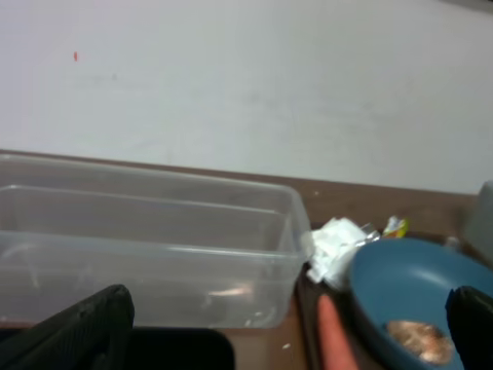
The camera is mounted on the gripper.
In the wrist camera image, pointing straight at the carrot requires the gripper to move down.
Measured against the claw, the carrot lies right.
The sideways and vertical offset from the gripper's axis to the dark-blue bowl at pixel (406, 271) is 0.143m right and 0.211m down.
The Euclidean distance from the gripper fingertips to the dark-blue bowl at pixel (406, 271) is 0.364m.
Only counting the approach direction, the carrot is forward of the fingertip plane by 0.121m.
